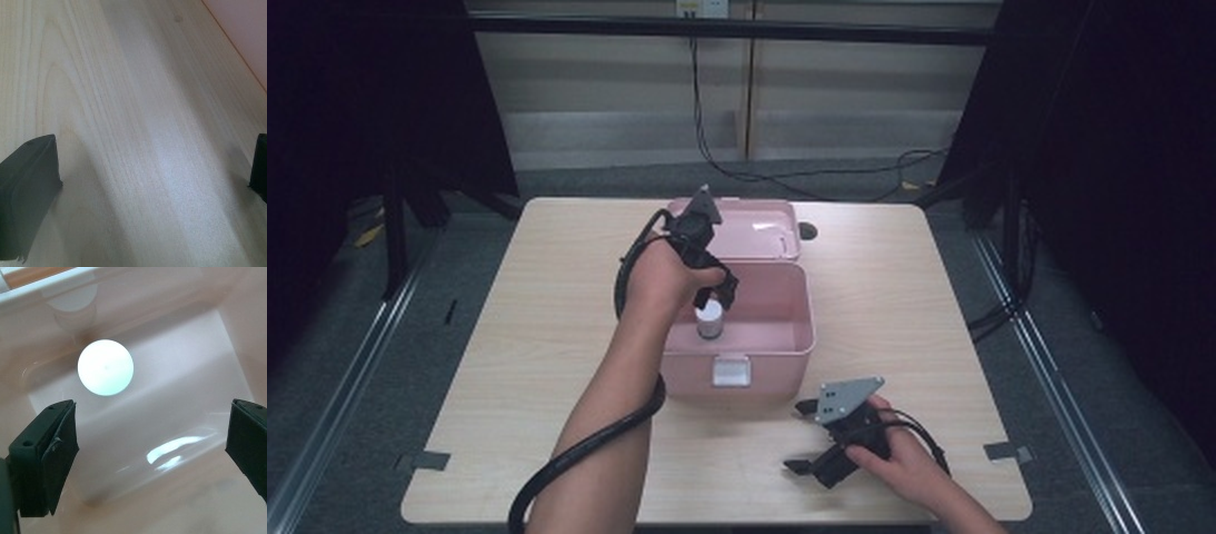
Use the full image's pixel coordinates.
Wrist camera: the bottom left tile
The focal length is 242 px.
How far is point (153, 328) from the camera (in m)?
0.23
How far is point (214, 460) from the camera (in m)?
0.25
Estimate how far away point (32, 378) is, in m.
0.21
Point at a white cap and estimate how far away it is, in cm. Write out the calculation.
Location: (106, 367)
Opposite edges: (77, 367), (133, 367)
Size in pixels = 133 - 77 = 56 px
Actual size: about 3.9 cm
Distance = focal length * actual size / size in pixels = 242 * 3.9 / 56 = 16.9 cm
